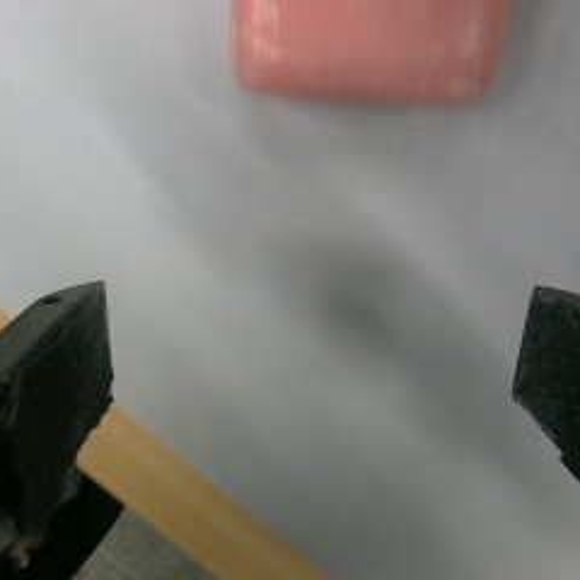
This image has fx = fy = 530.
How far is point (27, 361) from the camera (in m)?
0.069
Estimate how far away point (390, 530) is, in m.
0.170
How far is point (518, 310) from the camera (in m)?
0.142
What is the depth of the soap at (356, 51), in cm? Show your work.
Physical size: about 5.2 cm
Opposite edges: (233, 51), (501, 51)
Size in the image = 501 - 233 = 268 px
Depth = focal length * physical size / size in the image = 530 * 5.2 / 268 = 10.3 cm
